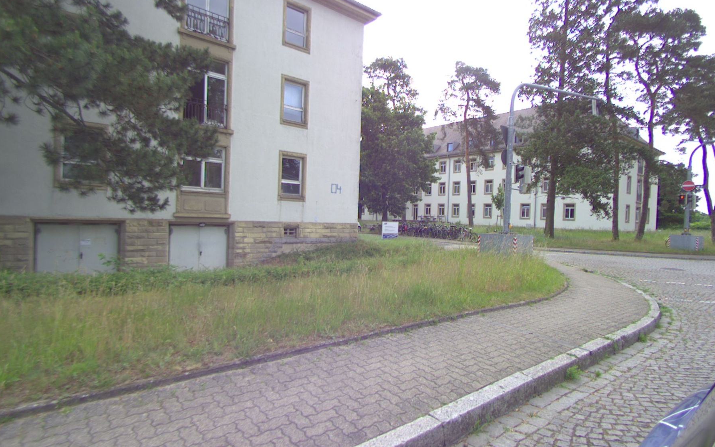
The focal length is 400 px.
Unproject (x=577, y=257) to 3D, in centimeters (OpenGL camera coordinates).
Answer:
(967, -146, -1760)

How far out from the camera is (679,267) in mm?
14441

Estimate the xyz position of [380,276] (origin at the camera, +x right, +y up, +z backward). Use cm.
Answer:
(42, -94, -734)

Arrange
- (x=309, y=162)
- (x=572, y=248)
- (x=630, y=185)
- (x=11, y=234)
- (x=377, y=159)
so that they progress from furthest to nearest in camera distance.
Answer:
1. (x=630, y=185)
2. (x=377, y=159)
3. (x=572, y=248)
4. (x=309, y=162)
5. (x=11, y=234)

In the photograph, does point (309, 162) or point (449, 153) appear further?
point (449, 153)

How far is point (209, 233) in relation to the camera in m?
16.9

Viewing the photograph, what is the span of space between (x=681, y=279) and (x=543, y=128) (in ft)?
56.4

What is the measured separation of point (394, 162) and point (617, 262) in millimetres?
19442

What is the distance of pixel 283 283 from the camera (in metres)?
6.96

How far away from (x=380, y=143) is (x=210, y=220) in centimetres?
1928

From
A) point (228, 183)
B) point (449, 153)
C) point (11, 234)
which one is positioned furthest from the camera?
point (449, 153)

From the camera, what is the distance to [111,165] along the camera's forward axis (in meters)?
7.83

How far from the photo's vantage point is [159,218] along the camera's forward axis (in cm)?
1529

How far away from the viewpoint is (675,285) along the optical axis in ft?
35.6

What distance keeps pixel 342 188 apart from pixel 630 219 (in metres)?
45.0

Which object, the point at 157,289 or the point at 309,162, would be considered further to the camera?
the point at 309,162

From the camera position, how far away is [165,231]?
15.4 metres

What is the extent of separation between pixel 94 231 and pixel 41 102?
32.5ft

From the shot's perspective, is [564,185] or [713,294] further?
[564,185]

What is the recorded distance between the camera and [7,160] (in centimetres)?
1241

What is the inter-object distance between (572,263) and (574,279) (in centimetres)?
517

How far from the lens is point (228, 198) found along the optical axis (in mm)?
17041

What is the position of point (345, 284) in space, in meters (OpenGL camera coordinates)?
(-0.21, -1.00, -6.79)
